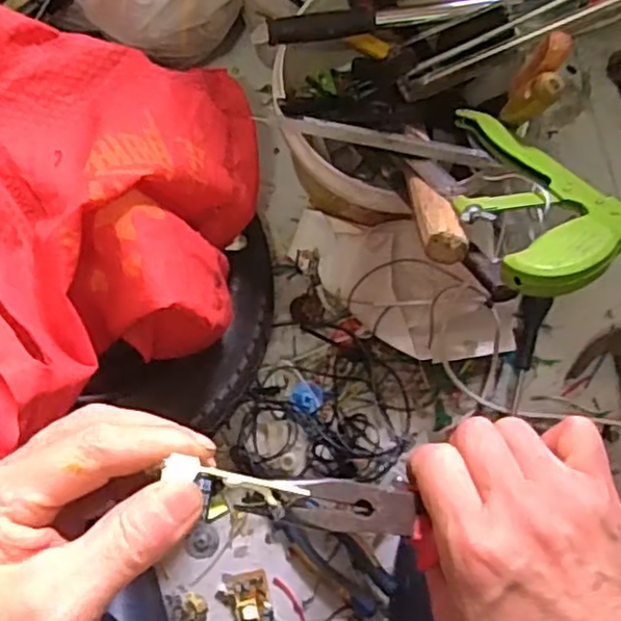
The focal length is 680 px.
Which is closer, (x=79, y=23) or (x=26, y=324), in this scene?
(x=26, y=324)

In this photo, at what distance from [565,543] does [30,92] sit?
487 mm

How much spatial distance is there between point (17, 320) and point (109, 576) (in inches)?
11.52

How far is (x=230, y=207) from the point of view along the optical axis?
583 mm

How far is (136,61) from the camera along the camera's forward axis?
0.549 m

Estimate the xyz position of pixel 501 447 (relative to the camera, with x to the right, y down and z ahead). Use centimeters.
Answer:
(8.8, 6.3, 32.1)

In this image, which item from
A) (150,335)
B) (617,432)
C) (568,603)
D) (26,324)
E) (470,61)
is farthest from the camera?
(617,432)

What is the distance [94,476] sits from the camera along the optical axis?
251 mm

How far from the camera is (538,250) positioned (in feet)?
1.403

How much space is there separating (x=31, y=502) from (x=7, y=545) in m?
0.016

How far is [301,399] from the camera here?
701 millimetres

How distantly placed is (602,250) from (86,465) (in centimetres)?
33.2

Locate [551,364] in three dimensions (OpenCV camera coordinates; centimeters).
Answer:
(25.2, 5.6, 73.0)

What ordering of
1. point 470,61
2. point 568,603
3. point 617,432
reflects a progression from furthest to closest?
point 617,432 → point 470,61 → point 568,603

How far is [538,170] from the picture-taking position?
1.732 ft

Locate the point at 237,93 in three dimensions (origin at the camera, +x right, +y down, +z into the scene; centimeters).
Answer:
(-6.7, -19.9, 61.9)

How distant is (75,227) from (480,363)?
43.4cm

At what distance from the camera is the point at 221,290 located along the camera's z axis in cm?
55.6

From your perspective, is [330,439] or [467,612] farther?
[330,439]

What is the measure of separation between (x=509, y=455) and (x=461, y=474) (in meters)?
0.025

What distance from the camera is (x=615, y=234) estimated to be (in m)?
0.444

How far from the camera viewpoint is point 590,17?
24.13 inches

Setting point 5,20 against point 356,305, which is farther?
point 356,305
